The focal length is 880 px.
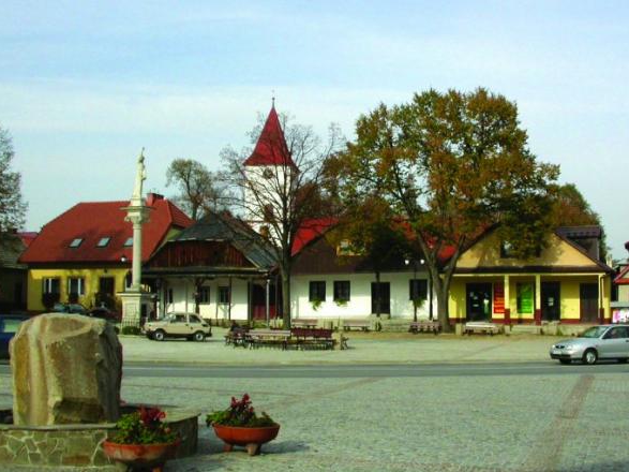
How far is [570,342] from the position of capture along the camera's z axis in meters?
32.0

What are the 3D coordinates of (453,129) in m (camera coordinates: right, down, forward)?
(8.19, -6.27, 51.48)

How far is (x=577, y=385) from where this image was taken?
22.2m

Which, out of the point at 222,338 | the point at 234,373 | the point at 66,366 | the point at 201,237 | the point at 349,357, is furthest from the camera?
the point at 201,237

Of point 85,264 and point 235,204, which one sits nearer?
point 235,204

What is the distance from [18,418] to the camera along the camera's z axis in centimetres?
1198

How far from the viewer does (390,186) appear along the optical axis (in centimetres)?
5367

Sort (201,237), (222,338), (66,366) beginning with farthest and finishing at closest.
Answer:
(201,237)
(222,338)
(66,366)

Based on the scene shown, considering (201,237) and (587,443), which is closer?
(587,443)

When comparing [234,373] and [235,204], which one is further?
[235,204]

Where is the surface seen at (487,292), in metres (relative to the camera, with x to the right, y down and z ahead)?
(11.91, 3.88, 60.44)

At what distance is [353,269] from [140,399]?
4493 cm

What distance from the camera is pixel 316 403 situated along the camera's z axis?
17971 mm

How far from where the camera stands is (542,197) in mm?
52282

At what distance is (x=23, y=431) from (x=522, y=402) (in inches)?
422

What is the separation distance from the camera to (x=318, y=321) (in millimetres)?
59474

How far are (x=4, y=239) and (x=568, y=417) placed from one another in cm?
4952

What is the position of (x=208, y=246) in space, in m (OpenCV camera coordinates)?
(-7.76, 0.74, 64.47)

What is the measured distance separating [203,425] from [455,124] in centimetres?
3904

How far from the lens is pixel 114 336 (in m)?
12.6

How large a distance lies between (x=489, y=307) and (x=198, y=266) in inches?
822

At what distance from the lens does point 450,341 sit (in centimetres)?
4703

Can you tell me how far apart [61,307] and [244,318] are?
1379cm
